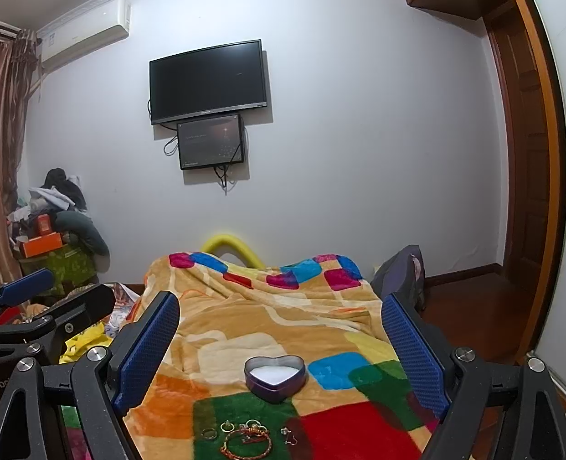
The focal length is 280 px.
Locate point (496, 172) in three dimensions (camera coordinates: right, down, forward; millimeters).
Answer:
(1588, -415, 1623)

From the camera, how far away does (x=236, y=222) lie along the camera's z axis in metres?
1.70

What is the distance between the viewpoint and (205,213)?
5.546ft

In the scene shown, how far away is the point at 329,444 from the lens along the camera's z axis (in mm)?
275

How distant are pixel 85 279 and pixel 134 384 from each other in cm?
202.9

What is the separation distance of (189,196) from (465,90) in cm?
201.9

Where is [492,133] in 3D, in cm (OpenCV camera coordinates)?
(155.1, -69.1, 155.9)

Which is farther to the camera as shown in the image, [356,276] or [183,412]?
[356,276]

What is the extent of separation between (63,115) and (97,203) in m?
0.78

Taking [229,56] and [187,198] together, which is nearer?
[229,56]

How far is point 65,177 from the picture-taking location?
1.61 meters

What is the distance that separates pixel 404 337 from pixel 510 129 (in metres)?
2.18

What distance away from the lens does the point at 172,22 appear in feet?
4.59

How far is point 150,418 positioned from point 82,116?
2.06 m

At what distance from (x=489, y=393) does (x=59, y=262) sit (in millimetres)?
1962

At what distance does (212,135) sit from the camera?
1.51m

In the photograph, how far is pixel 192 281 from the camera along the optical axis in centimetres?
88.0

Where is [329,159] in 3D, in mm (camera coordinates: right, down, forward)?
(274, -413, 1617)

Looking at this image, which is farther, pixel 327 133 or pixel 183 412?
pixel 327 133

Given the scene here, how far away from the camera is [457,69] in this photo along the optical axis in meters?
1.46

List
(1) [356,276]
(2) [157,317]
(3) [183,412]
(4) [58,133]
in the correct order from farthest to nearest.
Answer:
(4) [58,133] > (1) [356,276] > (3) [183,412] > (2) [157,317]

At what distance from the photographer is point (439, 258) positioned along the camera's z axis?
177.0cm

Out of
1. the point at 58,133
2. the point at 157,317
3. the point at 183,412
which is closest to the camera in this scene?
the point at 157,317
